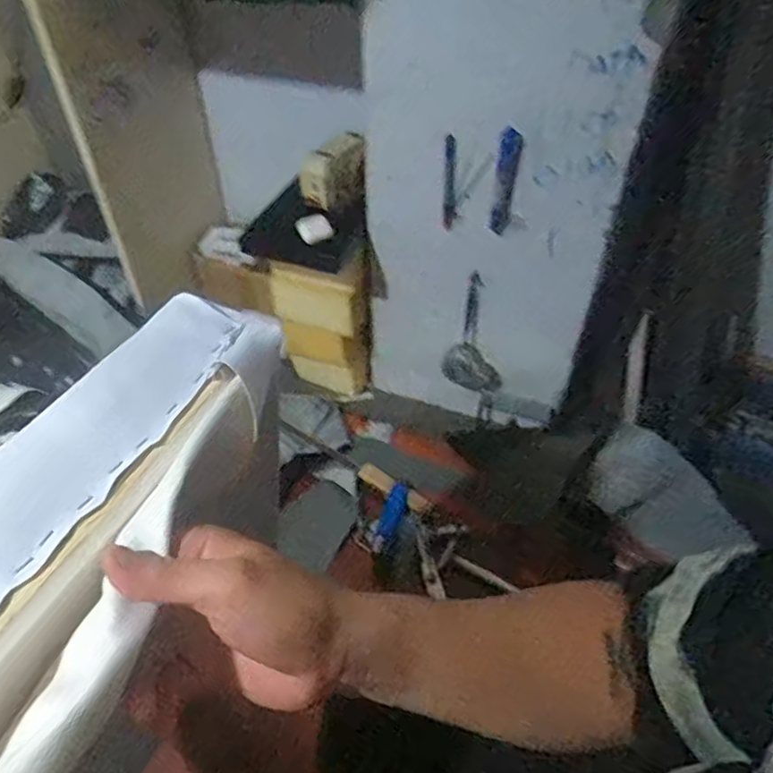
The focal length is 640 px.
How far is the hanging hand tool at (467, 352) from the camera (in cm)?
96.7
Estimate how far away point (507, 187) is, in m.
0.79
